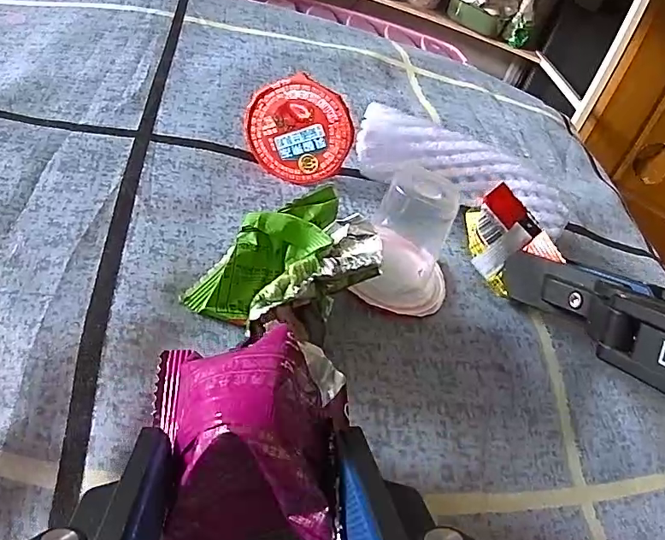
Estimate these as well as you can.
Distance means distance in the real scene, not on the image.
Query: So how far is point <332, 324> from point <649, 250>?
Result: roughly 26.8 centimetres
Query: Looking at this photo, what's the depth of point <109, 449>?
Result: roughly 12.2 centimetres
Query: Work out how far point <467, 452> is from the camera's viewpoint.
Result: roughly 16.0 centimetres
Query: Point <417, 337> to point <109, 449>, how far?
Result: roughly 11.1 centimetres
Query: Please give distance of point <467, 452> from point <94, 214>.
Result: roughly 15.3 centimetres
